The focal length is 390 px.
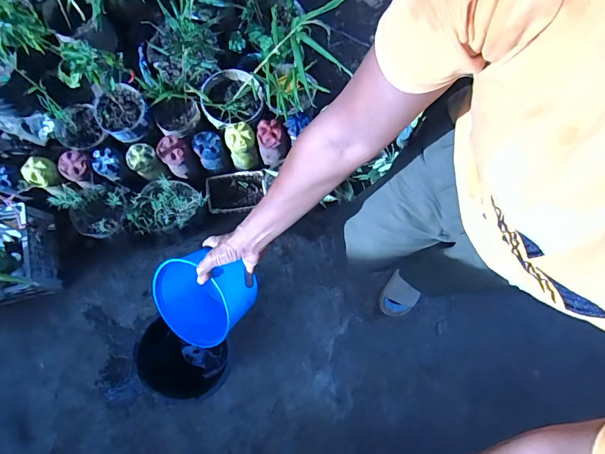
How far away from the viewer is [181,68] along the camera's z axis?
1.24 meters

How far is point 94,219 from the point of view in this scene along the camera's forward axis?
1203mm

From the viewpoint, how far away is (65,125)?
4.053 ft

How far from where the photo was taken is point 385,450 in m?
1.20

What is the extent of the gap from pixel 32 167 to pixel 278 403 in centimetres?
106.7

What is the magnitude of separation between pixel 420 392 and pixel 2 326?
4.491ft

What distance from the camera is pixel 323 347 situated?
129.4 cm

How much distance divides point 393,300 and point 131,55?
1253 mm

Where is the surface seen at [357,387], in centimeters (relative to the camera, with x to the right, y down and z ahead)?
(17.2, 50.6, 121.6)

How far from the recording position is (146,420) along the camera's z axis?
1.25 meters

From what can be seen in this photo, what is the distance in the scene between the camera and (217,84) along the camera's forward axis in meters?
1.28

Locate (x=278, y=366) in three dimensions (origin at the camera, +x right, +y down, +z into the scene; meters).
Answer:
(-0.077, 0.457, 1.268)

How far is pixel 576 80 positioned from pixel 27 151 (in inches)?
65.26

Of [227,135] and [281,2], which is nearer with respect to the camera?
[227,135]

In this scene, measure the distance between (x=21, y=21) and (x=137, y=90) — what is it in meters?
0.42

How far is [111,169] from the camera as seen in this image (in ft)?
3.95

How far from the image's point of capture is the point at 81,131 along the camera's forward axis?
4.296ft

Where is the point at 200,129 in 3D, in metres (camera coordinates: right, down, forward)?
(-0.331, -0.319, 1.258)

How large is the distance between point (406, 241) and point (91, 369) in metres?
1.15

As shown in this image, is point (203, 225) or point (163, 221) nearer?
point (163, 221)
